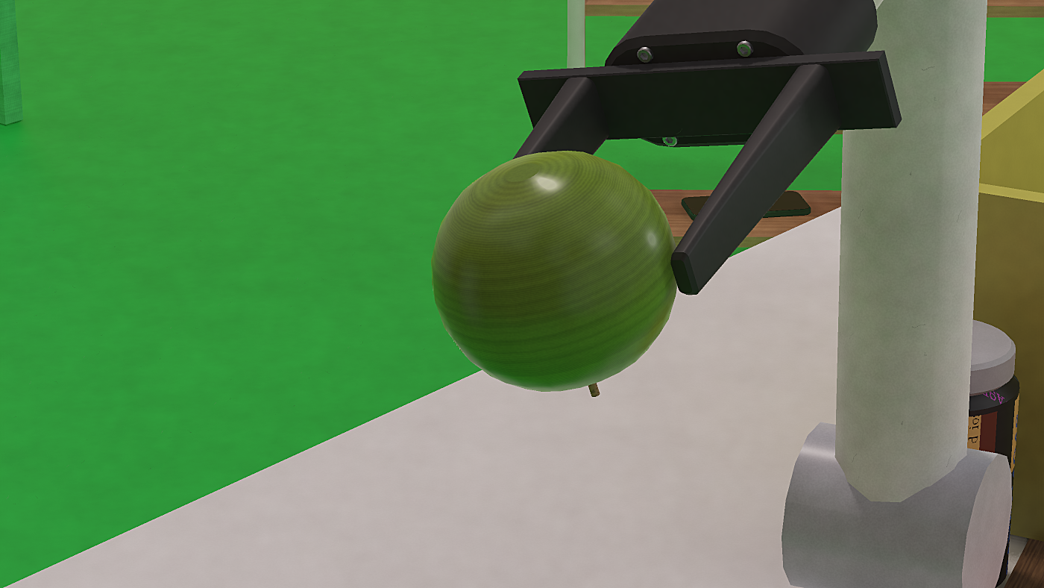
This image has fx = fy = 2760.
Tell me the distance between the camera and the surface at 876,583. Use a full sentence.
Looking through the camera, the surface at 876,583 is about 110 centimeters away.

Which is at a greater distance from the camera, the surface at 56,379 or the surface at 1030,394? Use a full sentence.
Between the surface at 56,379 and the surface at 1030,394, the object deeper in the scene is the surface at 56,379.

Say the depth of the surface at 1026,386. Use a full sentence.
The camera sees the surface at 1026,386 at a depth of 130 centimeters.

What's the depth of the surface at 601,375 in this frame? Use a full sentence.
In this image, the depth of the surface at 601,375 is roughly 75 centimeters.

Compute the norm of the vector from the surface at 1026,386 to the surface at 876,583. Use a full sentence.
The Euclidean distance from the surface at 1026,386 to the surface at 876,583 measures 24 centimeters.

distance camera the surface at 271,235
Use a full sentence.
The surface at 271,235 lies at roughly 369 centimeters from the camera.

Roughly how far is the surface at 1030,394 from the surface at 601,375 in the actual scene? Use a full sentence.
The estimated distance from the surface at 601,375 to the surface at 1030,394 is 59 centimeters.

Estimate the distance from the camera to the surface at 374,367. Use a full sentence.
The depth of the surface at 374,367 is 326 centimeters.

